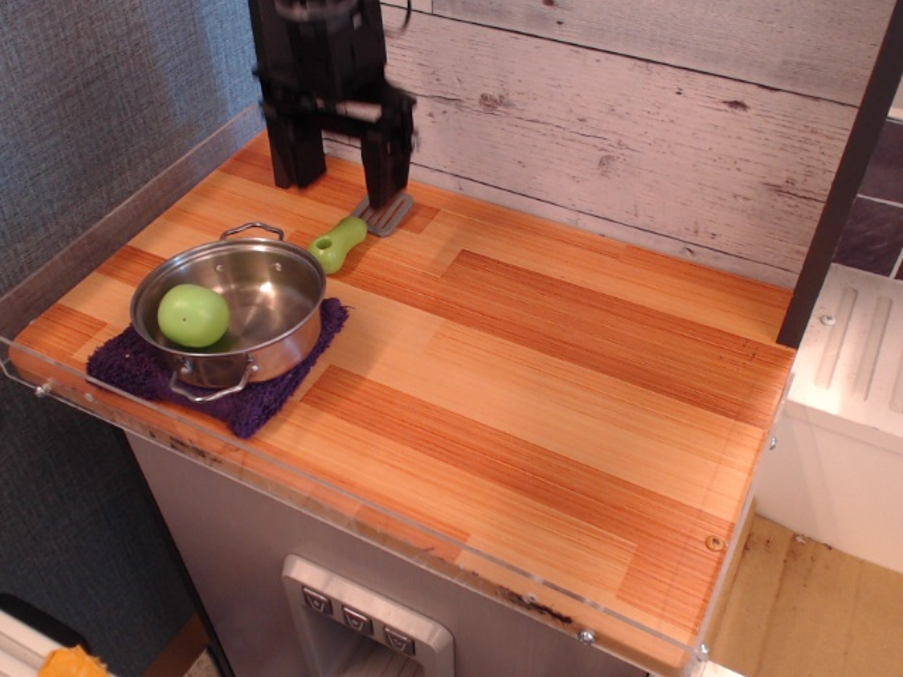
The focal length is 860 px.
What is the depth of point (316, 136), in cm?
50.1
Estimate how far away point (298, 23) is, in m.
0.412
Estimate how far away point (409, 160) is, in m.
0.474
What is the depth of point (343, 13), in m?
0.413
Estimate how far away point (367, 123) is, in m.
0.458
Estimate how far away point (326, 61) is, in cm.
43.0
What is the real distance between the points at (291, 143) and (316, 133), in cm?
2.3
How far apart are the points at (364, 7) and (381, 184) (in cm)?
8.9
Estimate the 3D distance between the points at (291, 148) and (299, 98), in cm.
2.9
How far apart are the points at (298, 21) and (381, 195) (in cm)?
10.0
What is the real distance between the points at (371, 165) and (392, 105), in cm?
3.7
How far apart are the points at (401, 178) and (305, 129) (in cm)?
6.2
